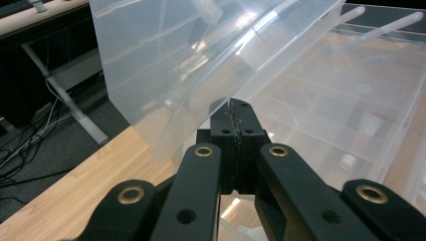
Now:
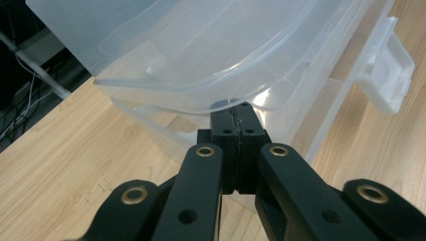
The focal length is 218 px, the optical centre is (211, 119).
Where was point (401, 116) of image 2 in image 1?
out of view
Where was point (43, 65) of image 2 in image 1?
[68, 90]
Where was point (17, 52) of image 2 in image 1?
[48, 78]
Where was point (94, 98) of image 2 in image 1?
[133, 150]
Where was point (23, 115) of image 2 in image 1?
[39, 135]
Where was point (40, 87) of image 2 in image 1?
[60, 109]
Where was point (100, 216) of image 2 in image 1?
on the gripper
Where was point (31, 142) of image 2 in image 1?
[69, 188]
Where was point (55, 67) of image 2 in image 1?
[77, 91]
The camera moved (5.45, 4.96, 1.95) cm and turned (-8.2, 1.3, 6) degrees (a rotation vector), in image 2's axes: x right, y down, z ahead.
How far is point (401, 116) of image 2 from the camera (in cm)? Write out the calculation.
Same point in image 1: out of view, so can't triangulate
Depth by eye ≈ 23.3 cm
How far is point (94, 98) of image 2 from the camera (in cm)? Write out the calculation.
Same point in image 1: (133, 150)
Lens distortion: small
Without the rotation = (133, 150) rotated by (8.2, -1.3, -6) degrees = (130, 127)
Shift in x = 130 - 94 = 36 px
Pixels from centre = 130 - 211 = -81 px
Depth = (focal length * move right - pixels from centre * move ahead) / shift = (218 * 5.45 - (-81) * 1.95) / 36 = (1188.1 - (-157.95)) / 36 = 1346.05 / 36 = 37.4 cm
